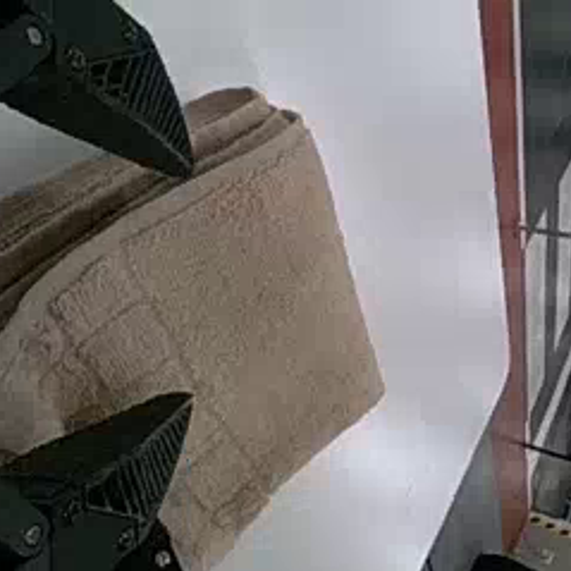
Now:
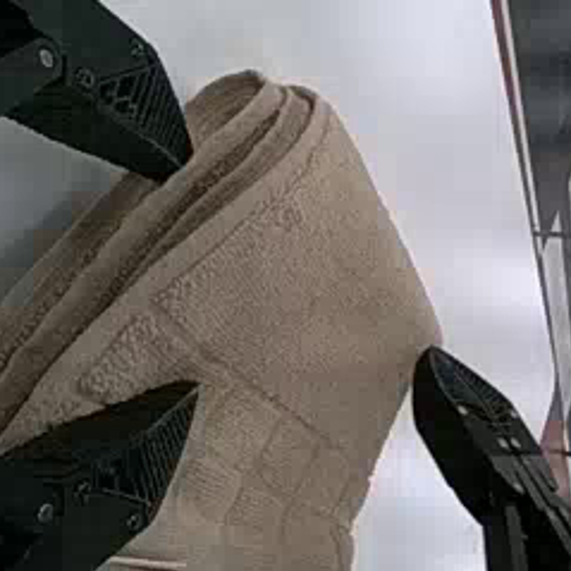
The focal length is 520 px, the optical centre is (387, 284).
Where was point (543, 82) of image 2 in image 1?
[546, 78]
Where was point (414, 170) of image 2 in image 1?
[378, 150]
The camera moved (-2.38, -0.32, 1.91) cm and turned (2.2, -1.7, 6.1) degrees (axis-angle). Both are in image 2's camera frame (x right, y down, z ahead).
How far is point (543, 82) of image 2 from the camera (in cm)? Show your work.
In image 1: (546, 78)
Lens distortion: small
Corrected for the turn = (546, 78) rotated by (-2.2, 1.7, -6.1) degrees = (539, 83)
Parallax in x = 539 - 543 = -4 px, too small to triangulate
Depth by eye ≈ 346.1 cm
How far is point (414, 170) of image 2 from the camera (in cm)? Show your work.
In image 1: (378, 150)
Lens distortion: small
Corrected for the turn = (378, 150) rotated by (-2.2, 1.7, -6.1) degrees = (380, 172)
Parallax in x = 380 - 414 = -34 px
Pixels from centre = 380 - 387 = -7 px
Depth = (focal length * move right - pixels from centre * move ahead) / parallax = (520 * (-2.38) - (-7) * 1.91) / (-34) = (-1237.6 - (-13.37)) / (-34) = -1224.23 / (-34) = 36.0 cm
